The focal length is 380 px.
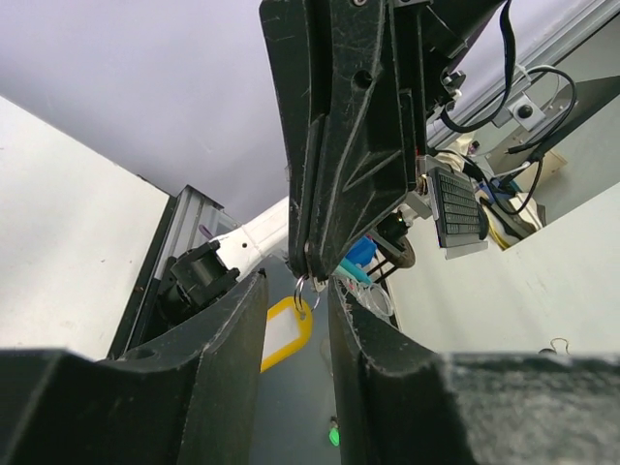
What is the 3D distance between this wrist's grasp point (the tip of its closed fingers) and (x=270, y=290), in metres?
0.662

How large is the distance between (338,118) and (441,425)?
0.447 ft

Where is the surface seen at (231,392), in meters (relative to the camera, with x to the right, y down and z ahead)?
(-0.018, 0.037, 0.090)

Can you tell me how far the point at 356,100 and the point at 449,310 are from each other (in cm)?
268.5

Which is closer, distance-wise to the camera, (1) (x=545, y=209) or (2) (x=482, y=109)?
(2) (x=482, y=109)

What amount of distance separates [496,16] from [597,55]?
333.3 centimetres

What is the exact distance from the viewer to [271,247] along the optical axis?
0.526m

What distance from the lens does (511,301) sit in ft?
7.557

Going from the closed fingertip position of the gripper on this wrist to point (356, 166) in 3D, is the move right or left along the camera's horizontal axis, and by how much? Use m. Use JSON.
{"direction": "right", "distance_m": 0.027}

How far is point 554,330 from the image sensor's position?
2053 millimetres

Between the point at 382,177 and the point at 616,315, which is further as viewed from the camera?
the point at 616,315

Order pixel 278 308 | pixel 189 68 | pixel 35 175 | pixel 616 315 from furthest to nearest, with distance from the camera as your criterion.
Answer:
pixel 616 315
pixel 189 68
pixel 35 175
pixel 278 308

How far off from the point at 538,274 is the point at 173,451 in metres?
2.621

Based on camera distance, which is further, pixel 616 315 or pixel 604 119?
pixel 604 119

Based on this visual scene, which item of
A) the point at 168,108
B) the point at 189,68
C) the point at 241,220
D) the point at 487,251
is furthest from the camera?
the point at 487,251

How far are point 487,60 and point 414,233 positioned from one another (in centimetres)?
258.2

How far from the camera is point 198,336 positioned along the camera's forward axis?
0.281 ft

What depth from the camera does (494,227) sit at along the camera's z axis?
8.608 ft

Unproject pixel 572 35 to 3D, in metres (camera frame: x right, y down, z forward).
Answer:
(0.421, -0.321, 0.600)

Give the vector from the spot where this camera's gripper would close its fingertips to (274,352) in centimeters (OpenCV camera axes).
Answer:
(-0.8, 2.9, 0.2)

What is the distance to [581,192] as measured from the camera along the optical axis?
2.526m

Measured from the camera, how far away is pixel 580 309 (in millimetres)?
2007

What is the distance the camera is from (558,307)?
209.6 cm

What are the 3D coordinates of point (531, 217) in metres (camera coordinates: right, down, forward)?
(1.511, -0.131, 2.554)

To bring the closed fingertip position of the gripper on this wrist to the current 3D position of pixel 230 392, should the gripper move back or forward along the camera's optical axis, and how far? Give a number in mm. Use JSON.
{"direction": "back", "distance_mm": 61}

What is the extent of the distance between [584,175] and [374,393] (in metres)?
3.187

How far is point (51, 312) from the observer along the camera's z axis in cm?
46.7
